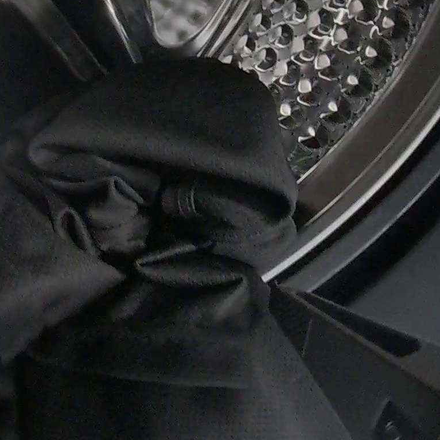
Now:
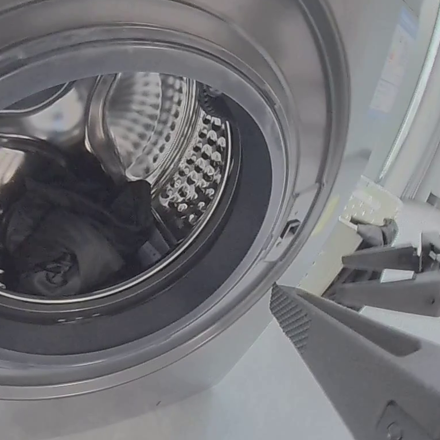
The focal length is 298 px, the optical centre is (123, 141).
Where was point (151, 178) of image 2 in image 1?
[207, 32]
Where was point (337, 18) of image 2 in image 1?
out of view
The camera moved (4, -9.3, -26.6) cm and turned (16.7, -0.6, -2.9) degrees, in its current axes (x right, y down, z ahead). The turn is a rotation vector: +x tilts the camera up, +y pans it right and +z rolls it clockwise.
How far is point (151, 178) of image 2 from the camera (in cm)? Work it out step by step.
Match in image 1: (207, 32)
Lens distortion: too large to triangulate
Estimated depth ≈ 57.8 cm
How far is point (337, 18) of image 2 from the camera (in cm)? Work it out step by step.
Match in image 1: out of view, so can't triangulate
Estimated depth ≈ 17.2 cm
